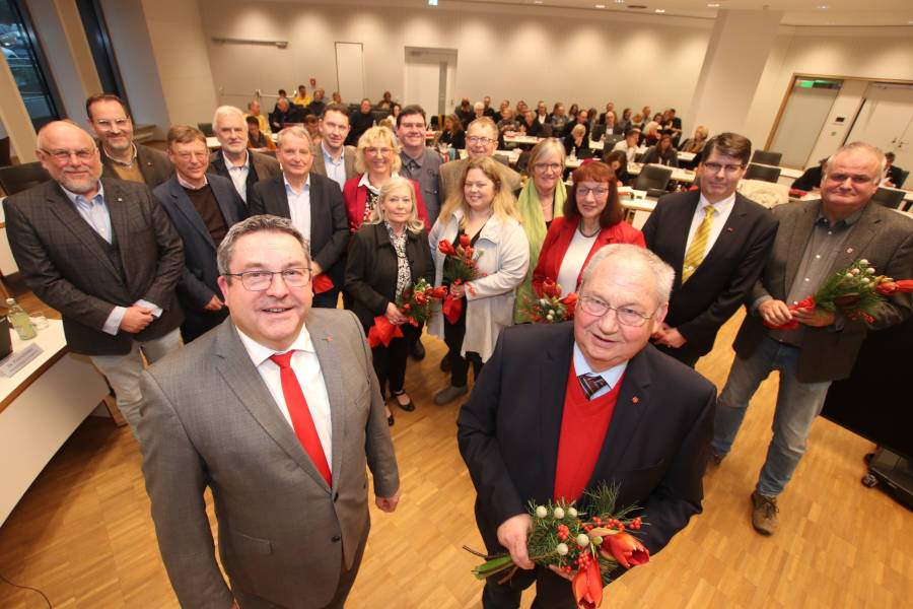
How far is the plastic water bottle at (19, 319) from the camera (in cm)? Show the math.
Endpoints: (7, 298), (31, 339)
Physical size ≈ 30.4 cm
Apparent size = sqrt((31 - 7)^2 + (339 - 298)^2) = 48 px
Focal length ≈ 410 px
Distance from the camera = focal length * physical size / apparent size = 410 * 30.4 / 48 = 259.7 cm
